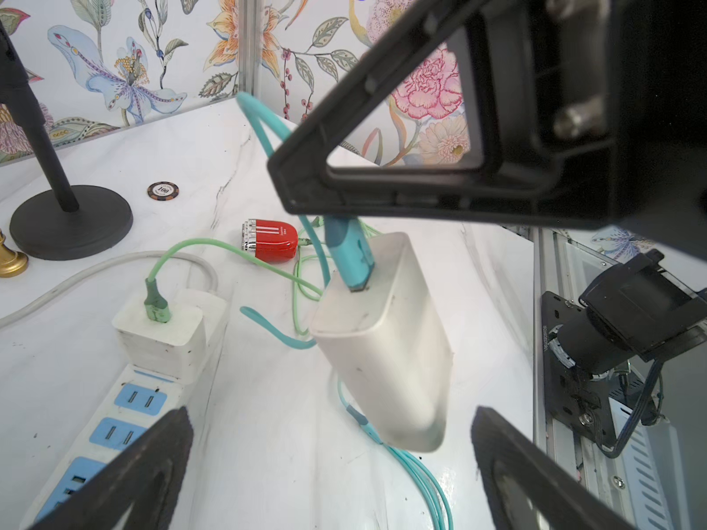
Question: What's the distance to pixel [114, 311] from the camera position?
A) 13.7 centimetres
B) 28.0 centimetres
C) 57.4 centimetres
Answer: B

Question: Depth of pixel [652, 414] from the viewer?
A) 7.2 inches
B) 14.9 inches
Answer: B

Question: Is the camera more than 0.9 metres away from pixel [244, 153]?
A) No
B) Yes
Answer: A

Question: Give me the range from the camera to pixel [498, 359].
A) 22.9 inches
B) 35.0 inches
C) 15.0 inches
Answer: C

